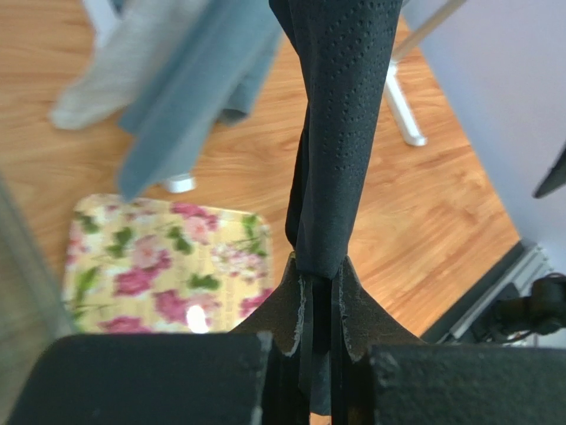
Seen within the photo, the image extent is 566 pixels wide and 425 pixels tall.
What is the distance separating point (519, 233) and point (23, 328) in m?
0.994

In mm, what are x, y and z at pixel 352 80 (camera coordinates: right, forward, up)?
(14, 74, 26)

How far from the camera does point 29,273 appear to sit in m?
0.377

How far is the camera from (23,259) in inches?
14.92

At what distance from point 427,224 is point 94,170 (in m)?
0.544

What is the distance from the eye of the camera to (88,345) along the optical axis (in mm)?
35

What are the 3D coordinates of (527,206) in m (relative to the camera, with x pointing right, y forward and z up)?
(0.599, 0.874, 0.014)

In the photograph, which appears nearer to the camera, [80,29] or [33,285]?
[33,285]

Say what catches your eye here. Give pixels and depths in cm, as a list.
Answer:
- rolled paper napkin (344, 133): 8.2 cm
- floral mat (147, 257): 42.8 cm

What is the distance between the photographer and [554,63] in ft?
2.463

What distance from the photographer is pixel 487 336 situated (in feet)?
2.159

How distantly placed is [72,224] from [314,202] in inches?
14.91

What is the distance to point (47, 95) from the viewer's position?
0.442m

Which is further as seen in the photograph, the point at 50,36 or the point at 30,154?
the point at 50,36

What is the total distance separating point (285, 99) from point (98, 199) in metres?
0.327

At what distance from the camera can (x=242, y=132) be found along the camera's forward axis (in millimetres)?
557

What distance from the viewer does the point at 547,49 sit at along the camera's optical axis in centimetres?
75.3

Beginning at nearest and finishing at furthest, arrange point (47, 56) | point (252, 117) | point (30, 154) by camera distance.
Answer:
1. point (30, 154)
2. point (47, 56)
3. point (252, 117)
